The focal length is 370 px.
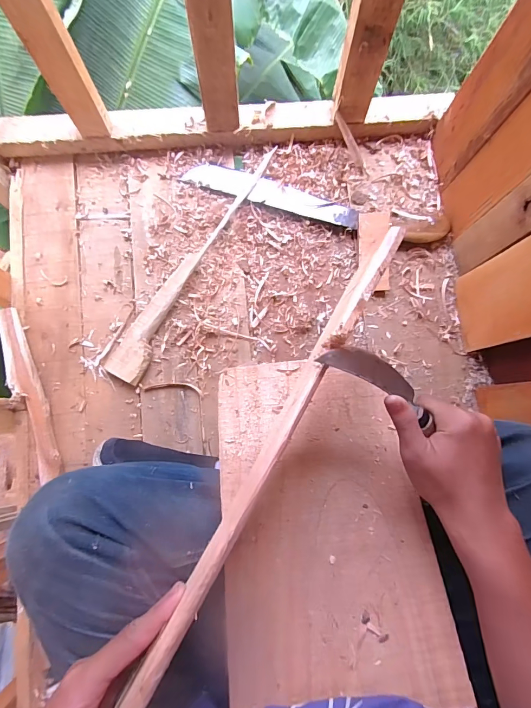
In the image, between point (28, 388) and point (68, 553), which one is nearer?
point (68, 553)

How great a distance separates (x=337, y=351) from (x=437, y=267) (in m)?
0.416

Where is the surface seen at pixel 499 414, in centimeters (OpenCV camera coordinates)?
(32.6, 8.4, 51.7)

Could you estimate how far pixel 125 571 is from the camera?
0.326 m

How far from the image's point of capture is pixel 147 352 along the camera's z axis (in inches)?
22.11

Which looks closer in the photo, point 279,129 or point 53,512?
point 53,512

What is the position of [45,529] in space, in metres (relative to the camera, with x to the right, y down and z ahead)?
(-0.190, 0.152, 0.314)

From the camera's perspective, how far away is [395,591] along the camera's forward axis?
13.50 inches

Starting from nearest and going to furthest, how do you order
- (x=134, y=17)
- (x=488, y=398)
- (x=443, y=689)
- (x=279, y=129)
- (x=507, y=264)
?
(x=443, y=689) → (x=507, y=264) → (x=488, y=398) → (x=279, y=129) → (x=134, y=17)

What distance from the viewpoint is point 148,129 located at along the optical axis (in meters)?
0.582

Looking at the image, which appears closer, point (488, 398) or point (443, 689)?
point (443, 689)

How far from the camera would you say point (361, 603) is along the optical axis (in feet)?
1.110

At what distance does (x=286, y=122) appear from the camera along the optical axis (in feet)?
1.963

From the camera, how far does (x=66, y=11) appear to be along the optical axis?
94.6cm

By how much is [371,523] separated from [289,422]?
17.7 centimetres

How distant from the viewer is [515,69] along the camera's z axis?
426mm

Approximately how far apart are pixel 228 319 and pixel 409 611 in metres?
0.422

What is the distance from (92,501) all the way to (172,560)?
92 mm

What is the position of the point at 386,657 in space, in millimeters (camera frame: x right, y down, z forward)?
(105, 264, 320)

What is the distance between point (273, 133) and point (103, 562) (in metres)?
0.630

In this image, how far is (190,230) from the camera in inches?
23.55

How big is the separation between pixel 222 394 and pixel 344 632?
25.5 cm

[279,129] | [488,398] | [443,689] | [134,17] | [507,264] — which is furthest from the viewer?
[134,17]
